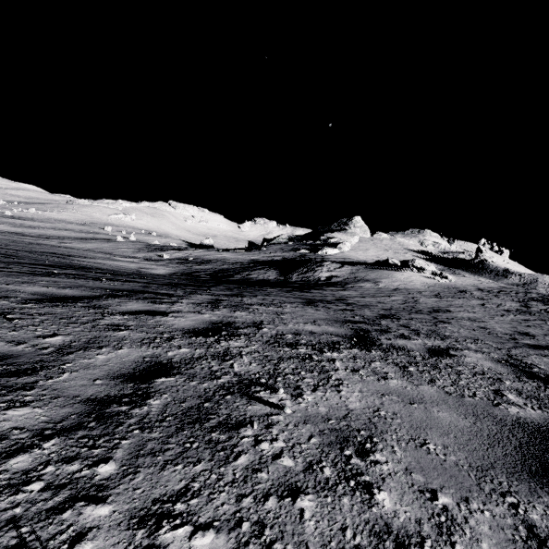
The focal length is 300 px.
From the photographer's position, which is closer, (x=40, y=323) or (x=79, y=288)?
(x=40, y=323)

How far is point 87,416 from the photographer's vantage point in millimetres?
1465

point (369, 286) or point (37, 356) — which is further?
point (369, 286)

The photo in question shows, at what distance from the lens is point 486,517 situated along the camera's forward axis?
1196mm

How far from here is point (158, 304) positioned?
4.61 metres

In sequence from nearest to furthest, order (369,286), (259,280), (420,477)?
(420,477) → (369,286) → (259,280)

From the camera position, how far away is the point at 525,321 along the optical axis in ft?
40.3

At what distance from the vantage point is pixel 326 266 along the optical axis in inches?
1157

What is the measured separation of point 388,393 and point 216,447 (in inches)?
62.1

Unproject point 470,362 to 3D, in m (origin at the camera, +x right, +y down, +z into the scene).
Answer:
(2.63, 1.19, 3.94)

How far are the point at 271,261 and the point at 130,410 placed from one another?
4082cm

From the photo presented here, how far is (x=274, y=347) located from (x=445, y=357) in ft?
8.26

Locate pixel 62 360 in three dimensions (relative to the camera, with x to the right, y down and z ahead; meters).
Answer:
(-1.48, 0.61, 2.06)

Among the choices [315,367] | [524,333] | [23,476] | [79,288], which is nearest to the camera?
[23,476]

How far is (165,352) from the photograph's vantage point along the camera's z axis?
2542 millimetres

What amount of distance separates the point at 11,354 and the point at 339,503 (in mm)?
2277

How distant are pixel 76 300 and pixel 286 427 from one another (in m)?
3.63

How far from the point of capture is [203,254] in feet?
143

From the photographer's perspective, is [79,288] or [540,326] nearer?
[79,288]

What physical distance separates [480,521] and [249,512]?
930 millimetres

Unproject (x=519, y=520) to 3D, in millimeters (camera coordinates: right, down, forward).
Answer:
(1011, 1018, 1204)

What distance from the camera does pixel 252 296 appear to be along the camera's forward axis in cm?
815

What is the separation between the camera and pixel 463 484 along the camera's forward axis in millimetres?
1377
